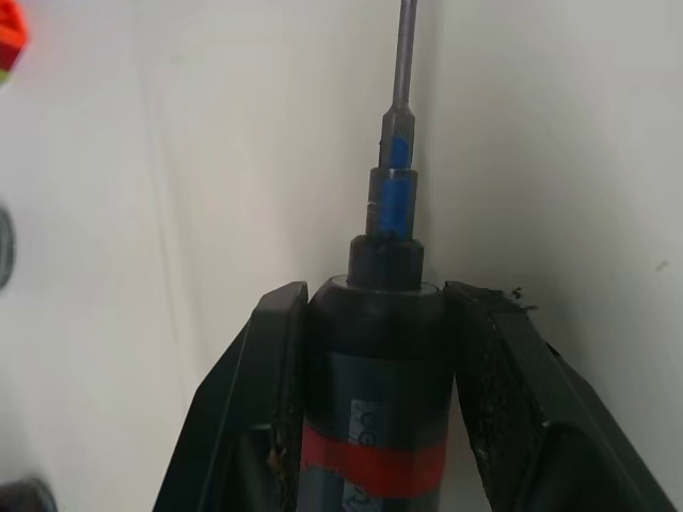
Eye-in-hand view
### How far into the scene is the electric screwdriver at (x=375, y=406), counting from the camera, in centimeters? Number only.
8.0

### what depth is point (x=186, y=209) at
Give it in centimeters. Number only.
17.8

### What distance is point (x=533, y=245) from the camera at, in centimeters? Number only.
10.2

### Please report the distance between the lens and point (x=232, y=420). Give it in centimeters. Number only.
6.1

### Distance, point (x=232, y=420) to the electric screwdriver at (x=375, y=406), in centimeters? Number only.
2.9

